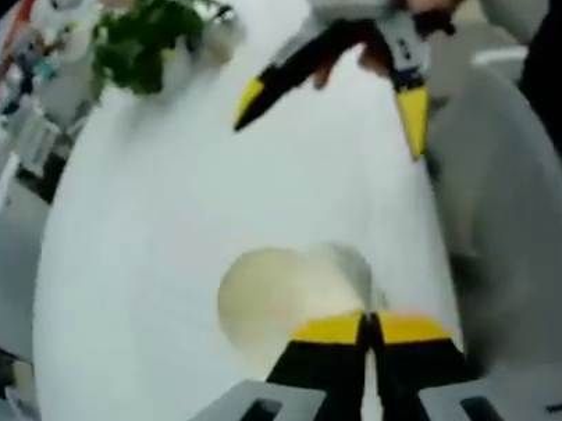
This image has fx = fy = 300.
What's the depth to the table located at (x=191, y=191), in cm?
54.0 cm
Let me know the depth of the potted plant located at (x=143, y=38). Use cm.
54.7 cm
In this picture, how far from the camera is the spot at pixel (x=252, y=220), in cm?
45.4 cm
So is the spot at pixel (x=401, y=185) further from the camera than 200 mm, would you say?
yes
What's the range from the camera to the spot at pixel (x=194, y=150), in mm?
589 mm
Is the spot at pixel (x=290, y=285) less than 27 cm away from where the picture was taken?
yes
